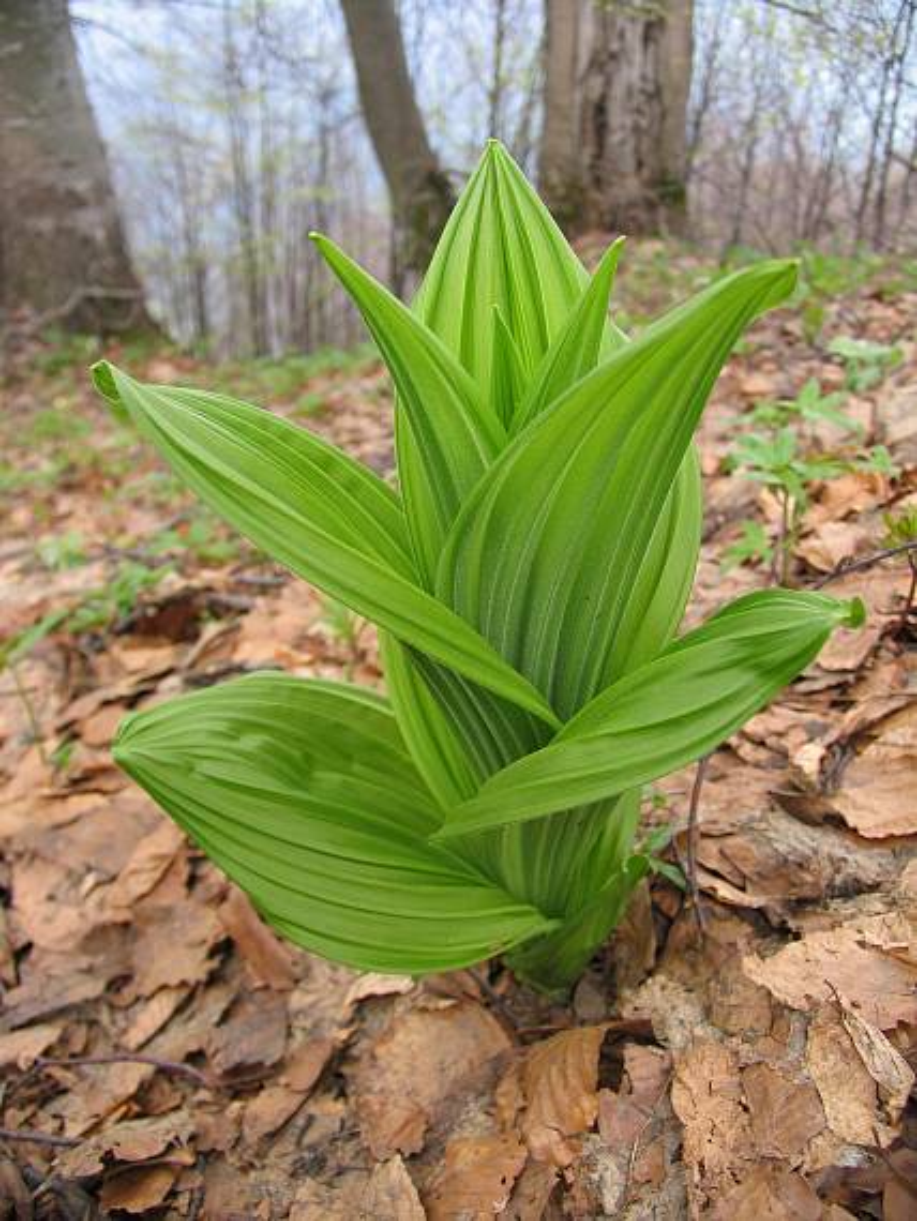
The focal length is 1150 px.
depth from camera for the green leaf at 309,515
321 mm
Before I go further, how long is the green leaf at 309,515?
156 mm
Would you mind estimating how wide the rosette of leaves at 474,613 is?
224 mm
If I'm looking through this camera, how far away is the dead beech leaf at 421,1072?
418 mm
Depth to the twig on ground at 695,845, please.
414 mm
